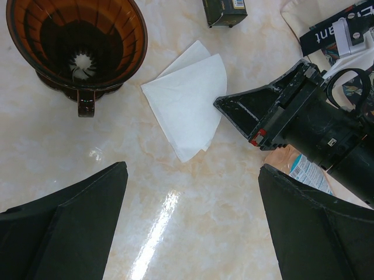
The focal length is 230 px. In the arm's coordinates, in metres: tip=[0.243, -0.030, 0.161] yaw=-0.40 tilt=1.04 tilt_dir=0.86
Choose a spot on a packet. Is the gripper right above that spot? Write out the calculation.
Packet: pixel (301, 169)
Spot straight below the gripper: (135, 165)
Gap right in the image ≈ 0.233 m
Gap up in the image ≈ -0.007 m
Image right, in the arm's axes = (cos(yaw), sin(yaw)) = (cos(-0.40), sin(-0.40)) = (0.921, -0.389)
Image up, in the arm's axes = (-sin(yaw), cos(yaw)) = (0.389, 0.921)
Move = gap right × image right + gap up × image up = 0.233 × (0.921, -0.389) + (-0.007) × (0.389, 0.921) = (0.212, -0.097) m
Target = tip + move = (0.243, -0.030) + (0.212, -0.097) = (0.455, -0.127) m
Distance to move = √(0.212² + (-0.097)²) = 0.233 m
Lined up (within 0.02 m)? 0.233 ≥ 0.02, so no
